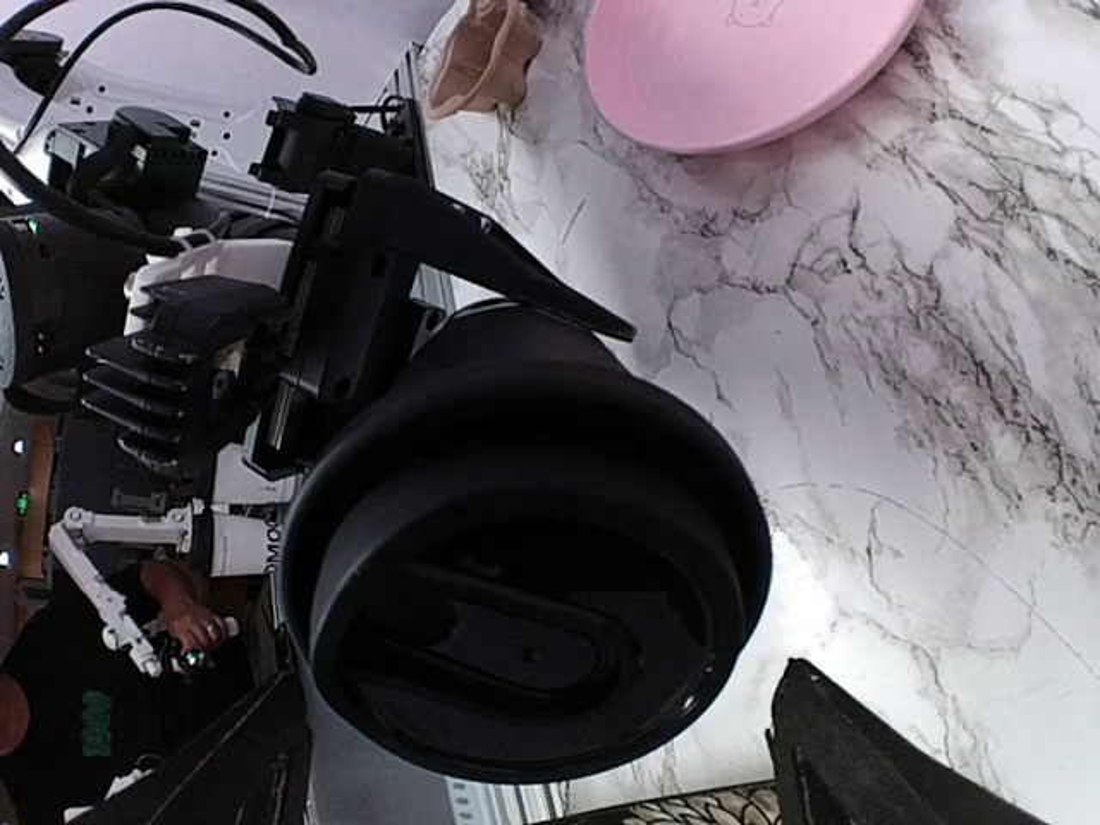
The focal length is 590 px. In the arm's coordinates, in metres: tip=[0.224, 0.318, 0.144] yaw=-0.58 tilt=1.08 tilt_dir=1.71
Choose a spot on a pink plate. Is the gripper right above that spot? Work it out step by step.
Pink plate: pixel (690, 76)
Where the gripper would land: (542, 708)
Error right in the picture: about -0.028 m, after correcting for the viewing angle (in raw pixels, the point is right of the landing spot)
Error up in the picture: about 0.251 m
Picture right, in the arm's axes = (cos(yaw), sin(yaw)) = (cos(-0.58), sin(-0.58)) = (0.836, -0.548)
Picture up, in the arm's axes = (-sin(yaw), cos(yaw)) = (0.548, 0.836)
Move = error right * picture right + error up * picture up = -0.028 * (0.836, -0.548) + 0.251 * (0.548, 0.836) = (0.114, 0.225) m
Target = tip + move = (0.224, 0.318) + (0.114, 0.225) = (0.338, 0.543) m
Length of the move = sqrt(0.114^2 + 0.225^2) = 0.252 m
Lined up (within 0.02 m)? 0.252 >= 0.02, so no
